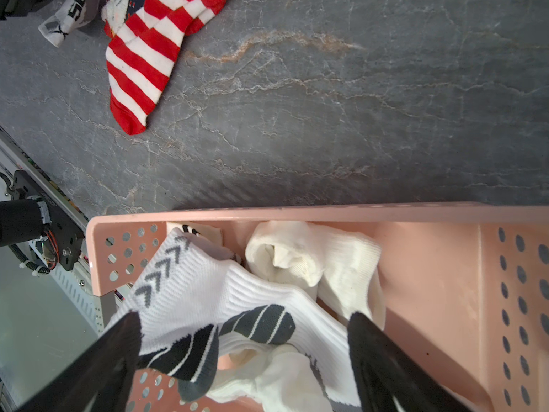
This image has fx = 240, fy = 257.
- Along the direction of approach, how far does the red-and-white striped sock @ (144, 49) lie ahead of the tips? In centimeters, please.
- 20.5 centimeters
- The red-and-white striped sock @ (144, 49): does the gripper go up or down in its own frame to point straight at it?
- up
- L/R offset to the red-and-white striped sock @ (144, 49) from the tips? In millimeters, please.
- 98 millimeters to the left
